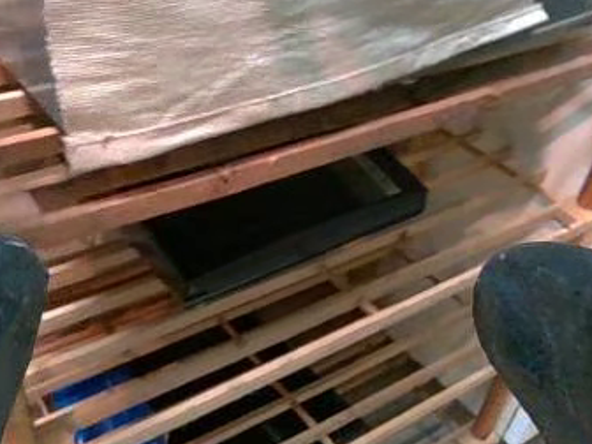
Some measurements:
| lens-to-point column 261, row 115 distance | 36 cm |
| point column 2, row 266 depth | 9 cm |
| point column 492, row 170 camera depth | 79 cm |
| point column 381, row 291–point column 400, row 99 distance | 20 cm |
| sensor-to-point column 303, row 281 distance | 62 cm |
| camera range gap point column 340, row 443 over point column 381, row 291 | 13 cm |
